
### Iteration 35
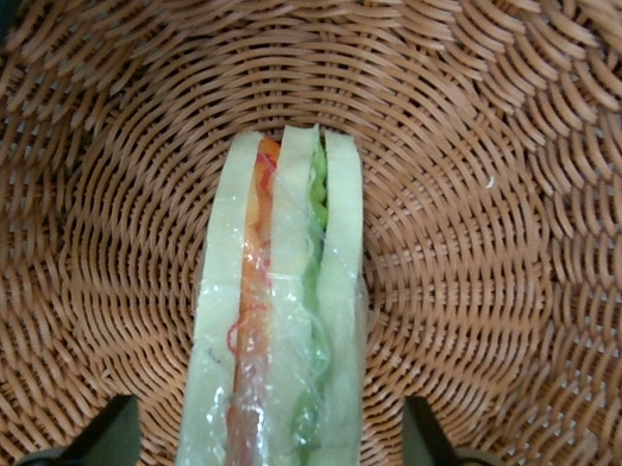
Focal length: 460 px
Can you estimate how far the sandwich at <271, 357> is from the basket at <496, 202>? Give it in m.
0.115


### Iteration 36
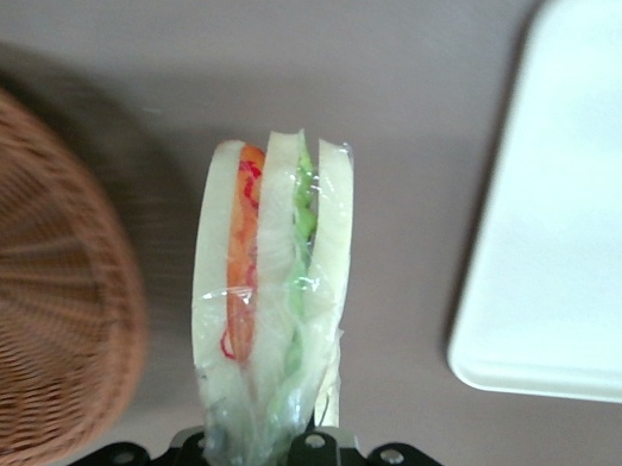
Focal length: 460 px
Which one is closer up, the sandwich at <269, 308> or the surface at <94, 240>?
sandwich at <269, 308>

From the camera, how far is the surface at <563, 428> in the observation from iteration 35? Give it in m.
0.181

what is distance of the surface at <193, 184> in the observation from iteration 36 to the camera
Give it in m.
0.294


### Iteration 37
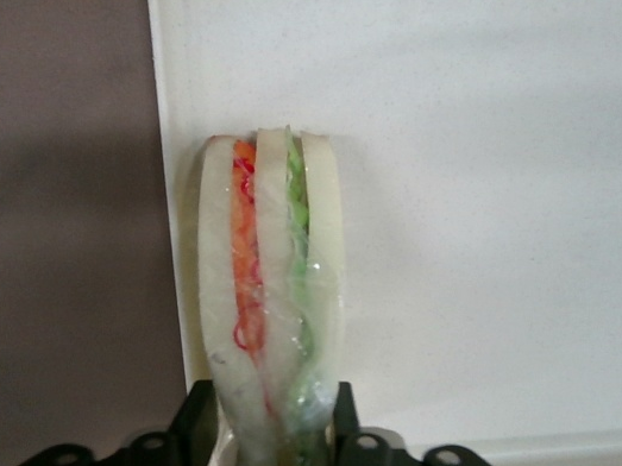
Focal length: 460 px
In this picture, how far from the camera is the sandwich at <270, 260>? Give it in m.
0.142

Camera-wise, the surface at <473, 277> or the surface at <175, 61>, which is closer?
surface at <175, 61>

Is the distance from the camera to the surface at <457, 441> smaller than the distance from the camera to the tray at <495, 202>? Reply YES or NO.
NO

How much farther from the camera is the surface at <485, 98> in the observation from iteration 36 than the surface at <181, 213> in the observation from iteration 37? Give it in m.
0.076

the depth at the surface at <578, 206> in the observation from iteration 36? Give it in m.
0.291

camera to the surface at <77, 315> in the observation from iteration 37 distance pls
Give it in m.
0.204

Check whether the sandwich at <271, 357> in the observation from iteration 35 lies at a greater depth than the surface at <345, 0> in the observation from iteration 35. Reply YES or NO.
NO

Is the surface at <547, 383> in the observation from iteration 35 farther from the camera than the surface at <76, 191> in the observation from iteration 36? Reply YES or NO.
NO

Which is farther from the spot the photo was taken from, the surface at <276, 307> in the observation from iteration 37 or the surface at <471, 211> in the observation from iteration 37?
surface at <471, 211> in the observation from iteration 37

